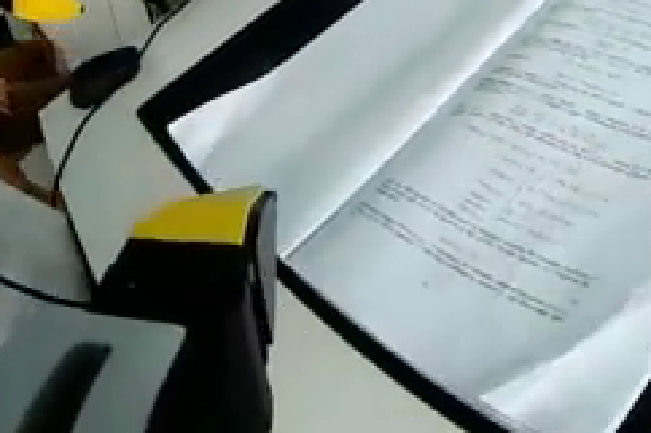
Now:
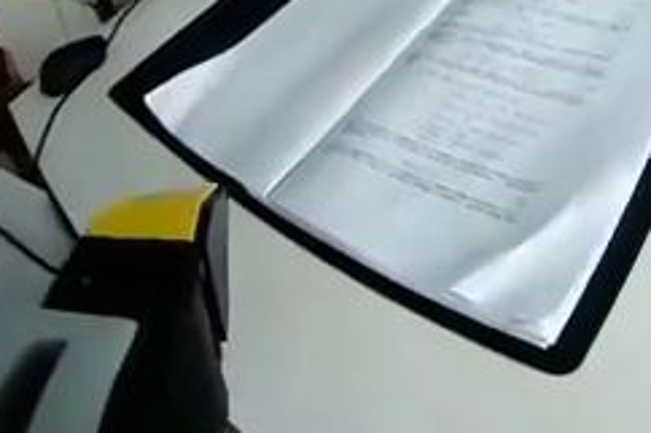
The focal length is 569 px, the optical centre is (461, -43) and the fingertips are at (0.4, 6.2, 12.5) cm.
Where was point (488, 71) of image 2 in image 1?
[544, 131]
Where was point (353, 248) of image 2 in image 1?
[378, 335]
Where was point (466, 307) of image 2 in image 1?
[499, 418]
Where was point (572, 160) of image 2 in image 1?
[635, 249]
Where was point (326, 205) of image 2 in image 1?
[351, 280]
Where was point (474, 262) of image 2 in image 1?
[512, 368]
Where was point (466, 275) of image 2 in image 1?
[502, 383]
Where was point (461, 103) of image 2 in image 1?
[510, 170]
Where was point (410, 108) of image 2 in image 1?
[452, 172]
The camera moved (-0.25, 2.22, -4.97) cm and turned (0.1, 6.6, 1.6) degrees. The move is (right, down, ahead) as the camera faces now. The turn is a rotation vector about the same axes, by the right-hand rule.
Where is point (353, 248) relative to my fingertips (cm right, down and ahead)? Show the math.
Same point in image 1: (378, 335)
Lens distortion: too large to triangulate
Depth by eye ≈ 25.3 cm
Right of the camera ≈ -5.3 cm
Down from the camera ≈ 14.5 cm
From the fingertips = (right, down, depth) − fingertips = (-5.3, 14.5, 25.3) − (0.4, 6.2, 12.5) = (-5.7, 8.3, 12.8) cm
Between the fingers? no
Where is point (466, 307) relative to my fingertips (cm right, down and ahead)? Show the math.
Same point in image 1: (499, 418)
Lens distortion: too large to triangulate
Depth by eye ≈ 21.2 cm
Right of the camera ≈ 0.2 cm
Down from the camera ≈ 15.1 cm
From the fingertips = (right, down, depth) − fingertips = (0.2, 15.1, 21.2) − (0.4, 6.2, 12.5) = (-0.2, 8.9, 8.7) cm
Between the fingers? no
